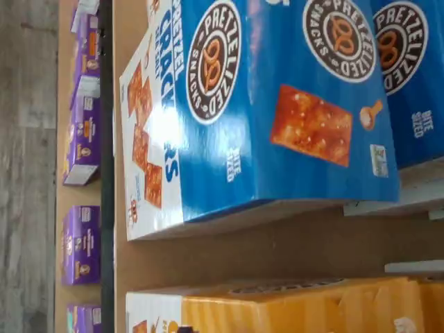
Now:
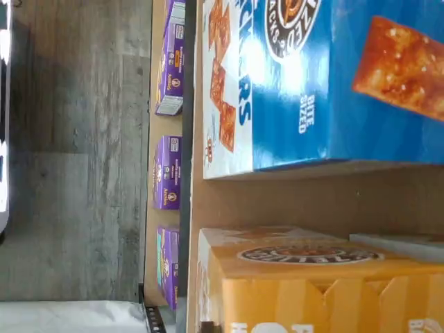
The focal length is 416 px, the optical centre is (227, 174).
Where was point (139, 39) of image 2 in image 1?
[43, 112]
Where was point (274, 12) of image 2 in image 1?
[195, 82]
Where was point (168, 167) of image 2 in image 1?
[80, 238]
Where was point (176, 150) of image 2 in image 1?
[88, 219]
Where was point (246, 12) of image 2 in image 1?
[167, 83]
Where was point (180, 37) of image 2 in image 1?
[89, 108]
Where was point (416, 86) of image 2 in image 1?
[319, 138]
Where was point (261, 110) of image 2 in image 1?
[189, 166]
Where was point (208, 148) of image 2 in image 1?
[132, 208]
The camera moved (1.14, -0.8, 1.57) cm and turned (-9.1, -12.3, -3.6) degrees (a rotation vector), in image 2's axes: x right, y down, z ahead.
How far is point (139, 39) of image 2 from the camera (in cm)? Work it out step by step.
Match in image 1: (43, 112)
Lens distortion: small
With the camera's turn undone = (43, 112) rotated by (9.1, 12.3, 3.6) degrees = (143, 40)
Shift in x = 143 - 139 = 4 px, too small to triangulate
Depth ≈ 105.1 cm
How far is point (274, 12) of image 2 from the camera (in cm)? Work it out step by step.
Match in image 1: (195, 82)
Lens distortion: small
With the camera's turn undone = (195, 82) rotated by (9.1, 12.3, 3.6) degrees = (294, 9)
Shift in x = 294 - 274 = 20 px
Pixels from centre = 294 - 227 = 67 px
Depth = (focal length * move right - pixels from centre * move ahead) / shift = (416 * 1.14 - 67 * 1.57) / 20 = (474.24 - 105.19) / 20 = 369.05 / 20 = 18.5 cm
